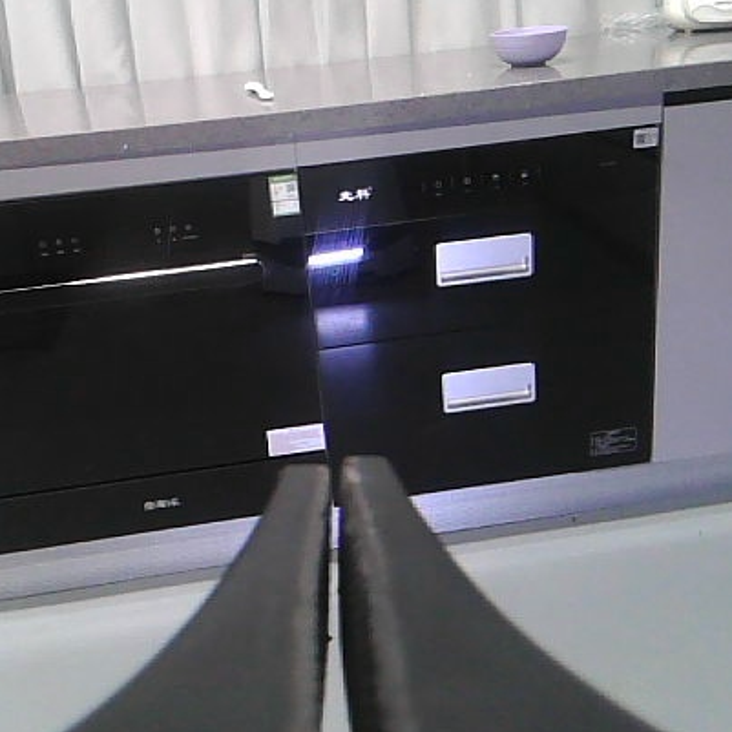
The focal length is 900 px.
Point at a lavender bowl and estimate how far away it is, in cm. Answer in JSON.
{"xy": [524, 48], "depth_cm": 152.6}
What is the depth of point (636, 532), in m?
1.65
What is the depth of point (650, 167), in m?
1.47
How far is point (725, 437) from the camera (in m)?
1.67
